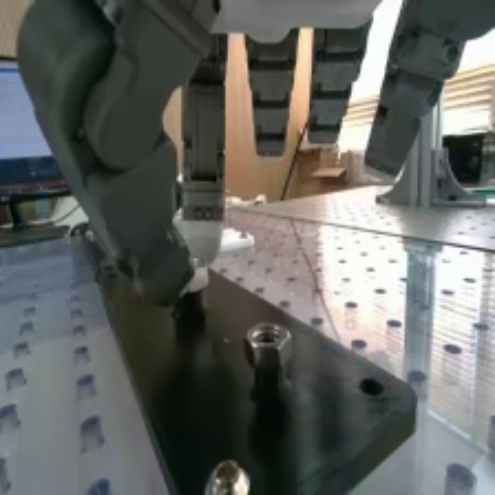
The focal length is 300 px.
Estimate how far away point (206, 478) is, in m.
0.07
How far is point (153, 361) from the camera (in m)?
0.11
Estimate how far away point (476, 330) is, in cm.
12.7
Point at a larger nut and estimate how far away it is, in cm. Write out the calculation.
Position in the image: (268, 345)
Edge pixels: (246, 346), (290, 346)
Span in the image = 290 - 246 = 44 px
Actual span ~ 1.3 cm
Depth = focal length * actual span / span in the image = 300 * 1.3 / 44 = 8.9 cm
